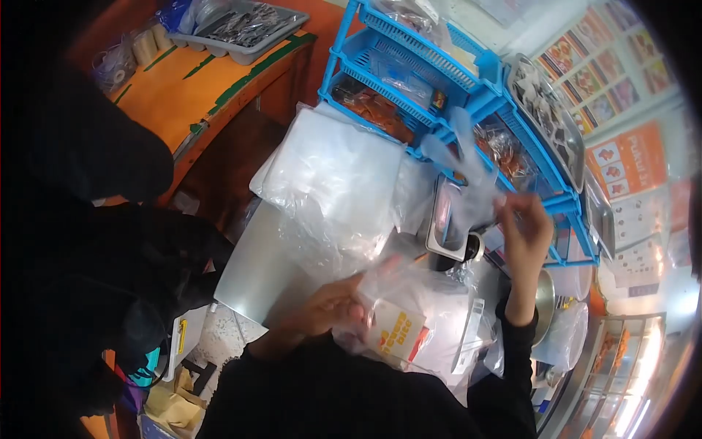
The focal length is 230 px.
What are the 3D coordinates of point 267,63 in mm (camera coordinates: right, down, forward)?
(-271, -470, 468)

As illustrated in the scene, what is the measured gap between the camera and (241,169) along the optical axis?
111.7 centimetres

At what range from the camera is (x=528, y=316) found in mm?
208

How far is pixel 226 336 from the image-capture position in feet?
3.295

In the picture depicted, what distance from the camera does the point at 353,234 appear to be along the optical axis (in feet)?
1.511

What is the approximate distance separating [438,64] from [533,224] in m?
0.298

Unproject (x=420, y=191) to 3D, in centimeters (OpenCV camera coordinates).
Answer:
(13.2, -8.5, 50.1)

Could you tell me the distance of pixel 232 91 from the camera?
0.428 metres

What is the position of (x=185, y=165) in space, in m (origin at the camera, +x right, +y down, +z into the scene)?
(-0.455, -0.161, 0.430)

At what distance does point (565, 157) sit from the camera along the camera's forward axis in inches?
13.02

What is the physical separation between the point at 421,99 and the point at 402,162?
0.155 meters

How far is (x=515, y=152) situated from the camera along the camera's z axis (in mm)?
490

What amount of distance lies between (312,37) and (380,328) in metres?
0.828

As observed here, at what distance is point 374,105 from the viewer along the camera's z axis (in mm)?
537

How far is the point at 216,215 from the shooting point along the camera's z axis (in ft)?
3.370

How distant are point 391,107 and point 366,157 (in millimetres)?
223
